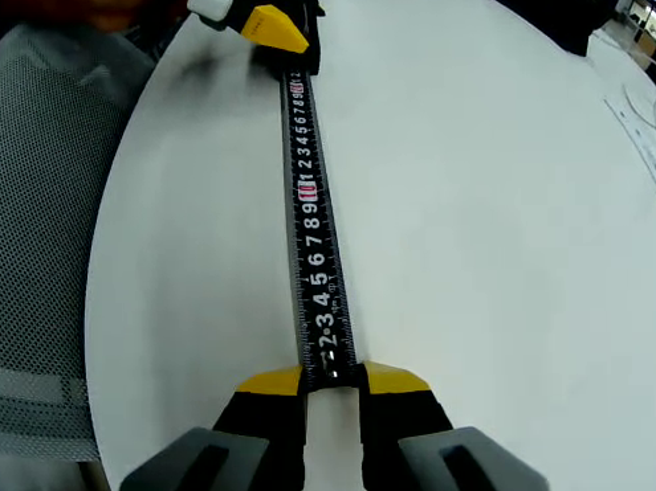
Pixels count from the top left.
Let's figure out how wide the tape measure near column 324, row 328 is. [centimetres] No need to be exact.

2 centimetres.

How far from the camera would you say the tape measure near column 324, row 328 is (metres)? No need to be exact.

0.12 metres.

